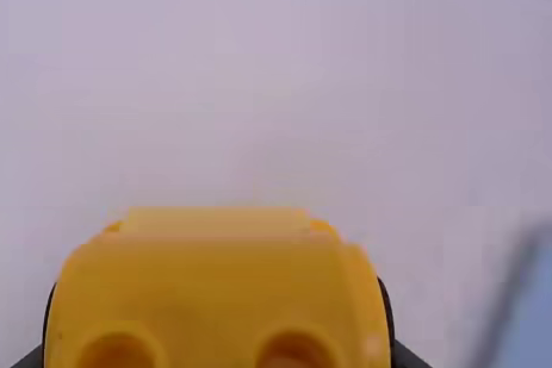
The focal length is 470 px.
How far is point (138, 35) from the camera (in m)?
0.196
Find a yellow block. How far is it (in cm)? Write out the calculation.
Pixel: (216, 342)
Edge pixels: (47, 340), (386, 340)
Size in the image = 386 - 47 = 339 px
Actual size ≈ 5.1 cm
Depth = focal length × actual size / size in the image = 470 × 5.1 / 339 = 7.1 cm
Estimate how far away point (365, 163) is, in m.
0.220
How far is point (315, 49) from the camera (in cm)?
22.3
